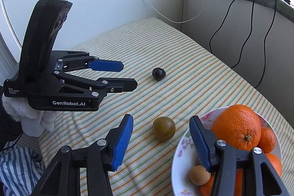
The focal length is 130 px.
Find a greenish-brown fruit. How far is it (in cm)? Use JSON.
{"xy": [164, 128], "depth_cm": 16.2}
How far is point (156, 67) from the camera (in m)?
0.239
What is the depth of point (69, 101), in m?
0.094
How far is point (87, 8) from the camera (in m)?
0.279
